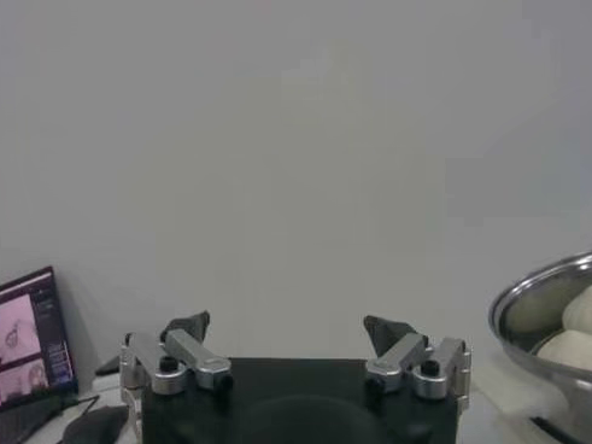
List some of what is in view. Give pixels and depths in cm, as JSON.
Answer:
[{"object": "steamer", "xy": [567, 296], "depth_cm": 46.9}]

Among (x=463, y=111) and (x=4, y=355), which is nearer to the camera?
(x=463, y=111)

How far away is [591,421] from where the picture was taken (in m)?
0.29

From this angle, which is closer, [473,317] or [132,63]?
[473,317]

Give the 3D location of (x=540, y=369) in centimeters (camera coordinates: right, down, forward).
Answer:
(19.4, 11.7, 32.3)

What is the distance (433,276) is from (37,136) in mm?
784

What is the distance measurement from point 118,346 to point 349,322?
44.9 centimetres

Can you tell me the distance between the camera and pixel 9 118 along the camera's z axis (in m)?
0.76

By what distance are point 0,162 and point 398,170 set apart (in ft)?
2.55

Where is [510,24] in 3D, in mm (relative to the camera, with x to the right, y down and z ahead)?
(321, -295, 609)

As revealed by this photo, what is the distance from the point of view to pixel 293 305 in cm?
70.1

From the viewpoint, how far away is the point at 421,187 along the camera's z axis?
65.4cm

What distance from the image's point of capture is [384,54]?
645mm

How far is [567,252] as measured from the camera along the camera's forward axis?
0.63m

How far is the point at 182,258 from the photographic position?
72.6cm

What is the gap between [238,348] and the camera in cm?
72.0

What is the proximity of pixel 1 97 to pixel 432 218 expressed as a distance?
85.2 cm
